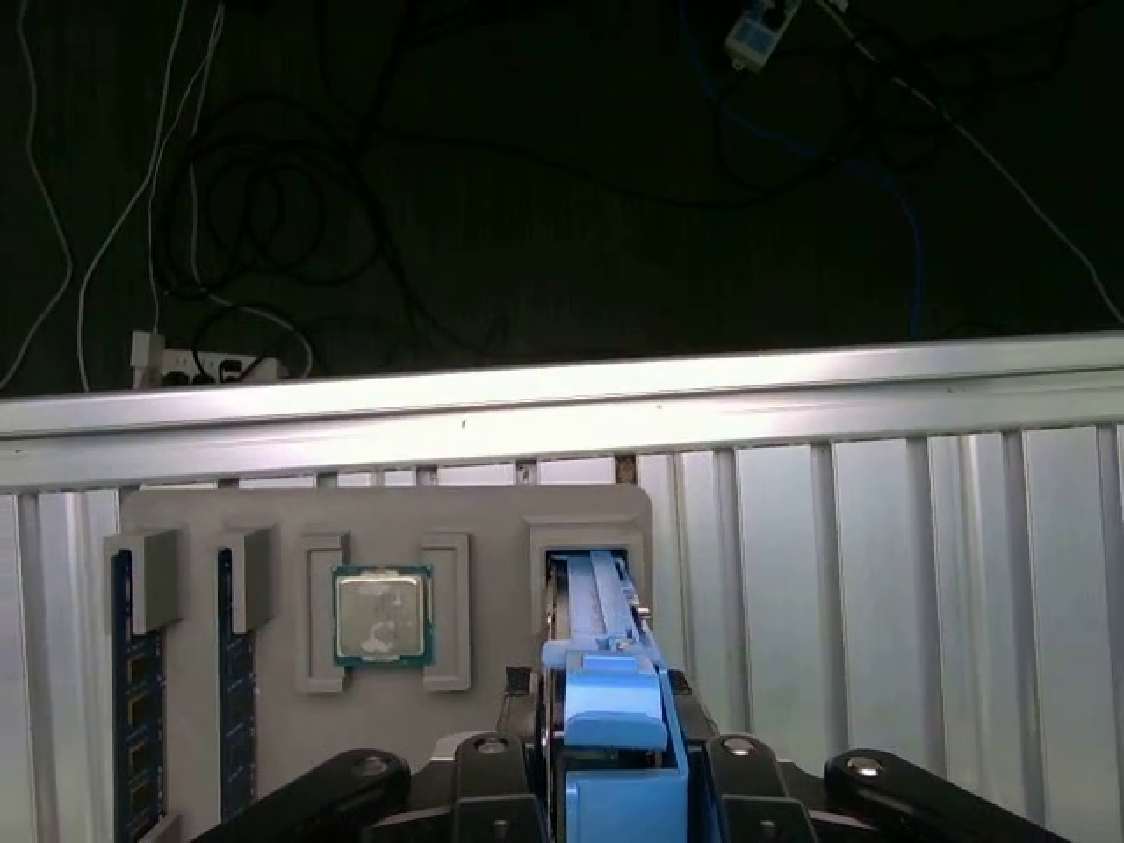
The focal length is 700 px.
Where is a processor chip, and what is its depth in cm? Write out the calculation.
Pixel: (383, 615)
Edges: (332, 617), (432, 617)
Size in pixels = 432 - 332 = 100 px
Actual size: about 3.7 cm
Depth = focal length * actual size / size in pixels = 700 * 3.7 / 100 = 25.9 cm
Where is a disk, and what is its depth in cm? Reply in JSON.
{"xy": [596, 606], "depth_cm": 18.8}
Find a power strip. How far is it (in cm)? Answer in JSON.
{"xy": [202, 369], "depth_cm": 108.6}
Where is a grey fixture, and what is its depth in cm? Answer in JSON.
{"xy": [195, 517], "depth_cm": 27.0}
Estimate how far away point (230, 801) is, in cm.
24.9
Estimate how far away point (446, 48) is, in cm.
109.8
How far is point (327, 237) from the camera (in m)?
1.100
